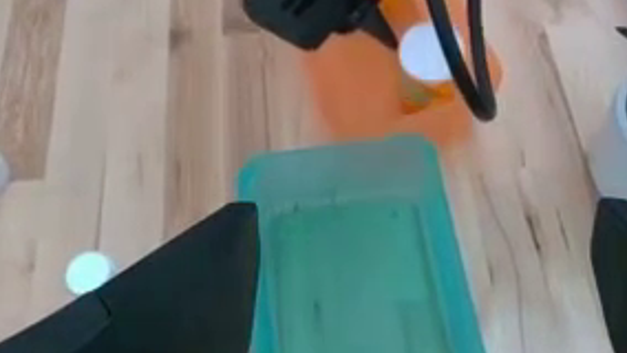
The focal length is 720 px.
1. What is the distance between the camera and the spot at pixel (124,23)? Give it in meters.
0.597 m.
2. What depth does the camera see the spot at pixel (164,38) at? Give it in meters.
0.588 m.
3. Is it the spot at pixel (230,157) or the spot at pixel (232,338) that's closer to the camera?
The spot at pixel (232,338).
4. what is distance of the spot at pixel (296,274) to the camera
Give it in meters.
0.491 m.
